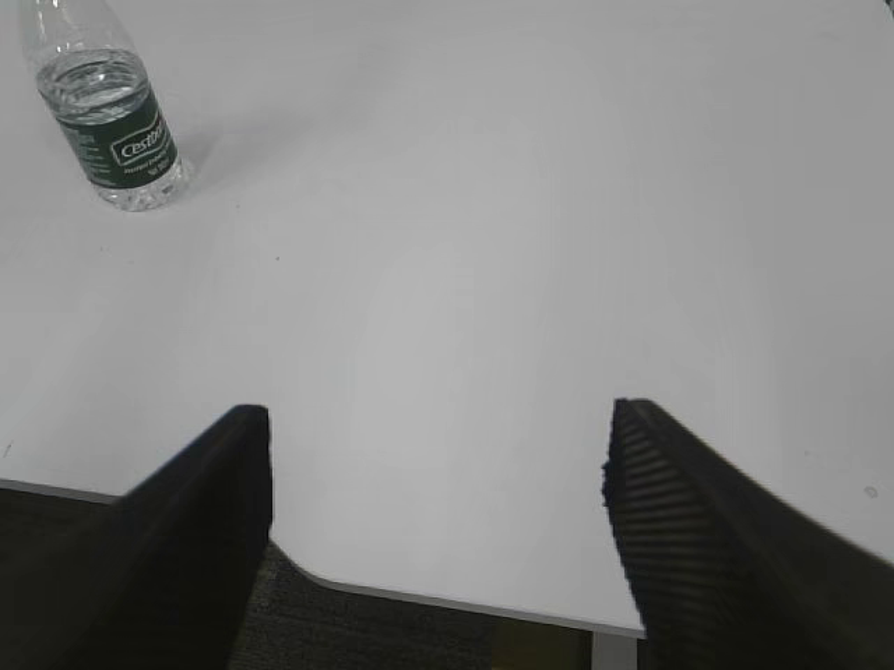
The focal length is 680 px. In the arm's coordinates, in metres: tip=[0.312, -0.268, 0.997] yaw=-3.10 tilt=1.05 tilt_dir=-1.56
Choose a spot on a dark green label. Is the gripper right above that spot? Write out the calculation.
Dark green label: at (129, 152)
Going straight down, the gripper lands at: (415, 664)
Gap right in the picture ≈ -0.178 m
Gap up in the picture ≈ 0.279 m
Picture right, in the arm's axes = (cos(yaw), sin(yaw)) = (cos(-3.10), sin(-3.10)) = (-0.999, -0.042)
Picture up, in the arm's axes = (-sin(yaw), cos(yaw)) = (0.042, -0.999)
Move = gap right × picture right + gap up × picture up = -0.178 × (-0.999, -0.042) + 0.279 × (0.042, -0.999) = (0.190, -0.271) m
New position = tip + move = (0.312, -0.268) + (0.190, -0.271) = (0.502, -0.539) m
Distance to move = √(0.190² + (-0.271)²) = 0.331 m
Lined up (within 0.02 m)? 0.331 ≥ 0.02, so no
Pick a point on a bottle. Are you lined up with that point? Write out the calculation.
Bottle: at (88, 70)
Going straight down, the gripper lands at: (415, 664)
Gap right in the picture ≈ -0.185 m
Gap up in the picture ≈ 0.287 m
Picture right, in the arm's axes = (cos(yaw), sin(yaw)) = (cos(-3.10), sin(-3.10)) = (-0.999, -0.042)
Picture up, in the arm's axes = (-sin(yaw), cos(yaw)) = (0.042, -0.999)
Move = gap right × picture right + gap up × picture up = -0.185 × (-0.999, -0.042) + 0.287 × (0.042, -0.999) = (0.197, -0.279) m
New position = tip + move = (0.312, -0.268) + (0.197, -0.279) = (0.509, -0.547) m
Distance to move = √(0.197² + (-0.279)²) = 0.342 m
Lined up (within 0.02 m)? 0.342 ≥ 0.02, so no
